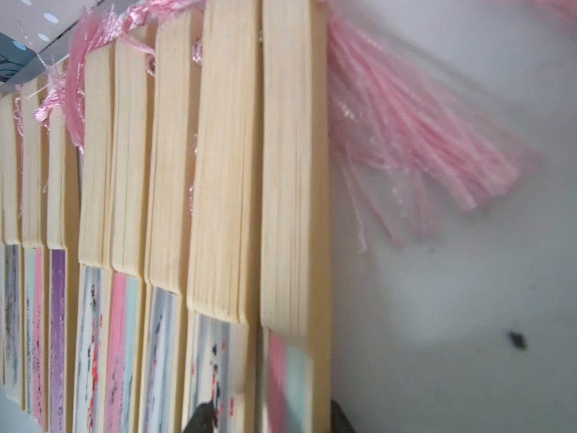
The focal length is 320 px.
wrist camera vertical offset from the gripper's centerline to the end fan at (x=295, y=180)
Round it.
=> Up 0.06 m.
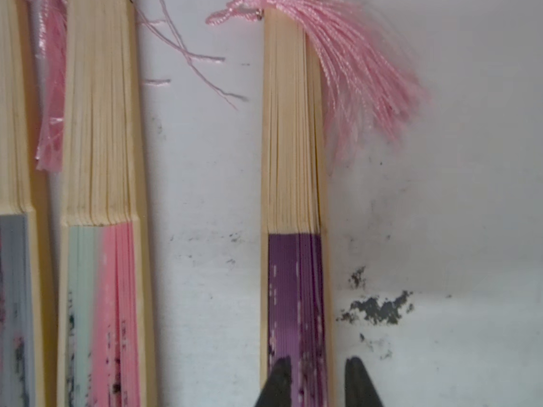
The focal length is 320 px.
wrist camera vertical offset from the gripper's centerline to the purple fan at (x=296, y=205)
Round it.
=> Up 0.03 m.
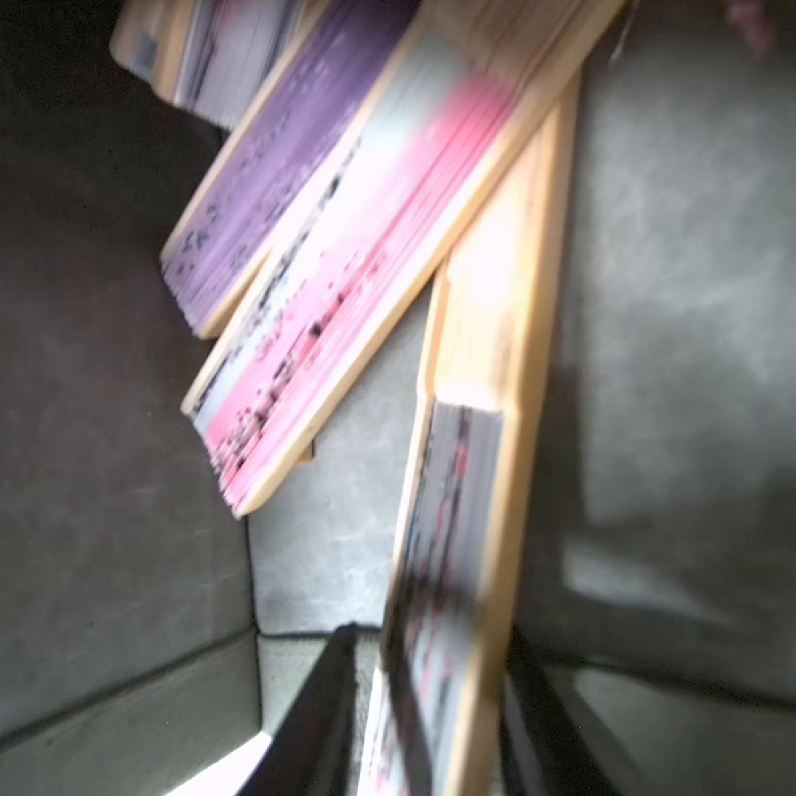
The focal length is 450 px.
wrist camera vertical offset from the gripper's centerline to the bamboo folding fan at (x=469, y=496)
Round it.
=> Up 0.03 m.
